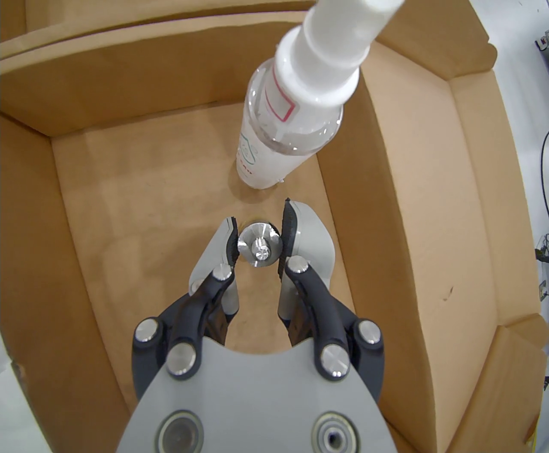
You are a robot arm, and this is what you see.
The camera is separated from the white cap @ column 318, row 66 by 0.052 metres.
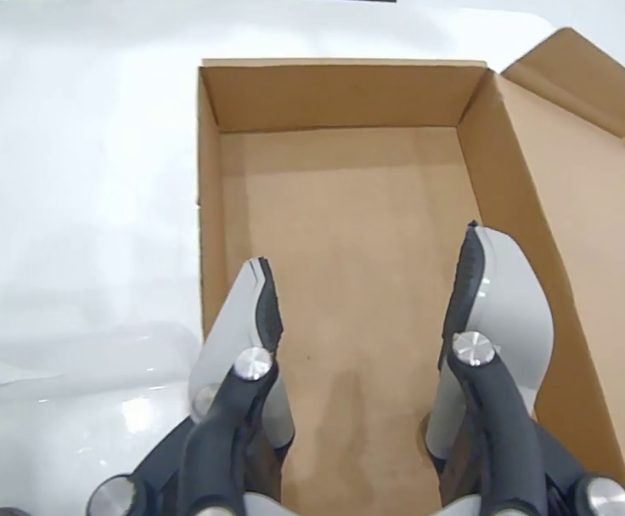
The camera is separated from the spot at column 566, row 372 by 0.231 metres.
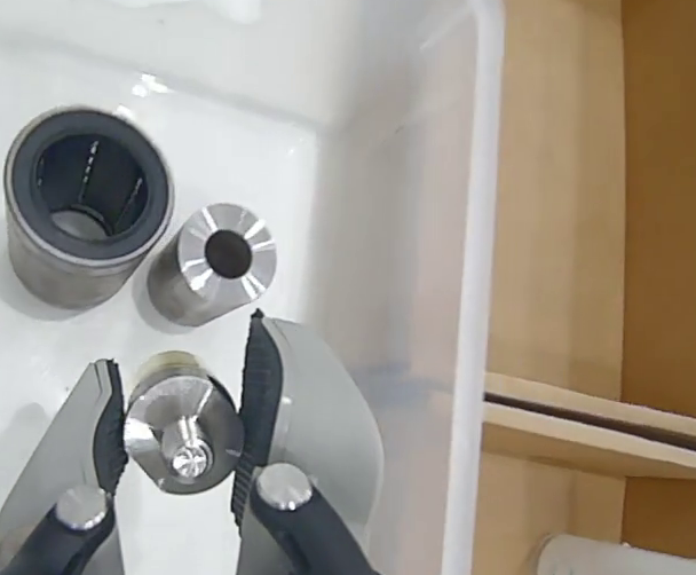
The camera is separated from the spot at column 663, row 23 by 0.419 metres.
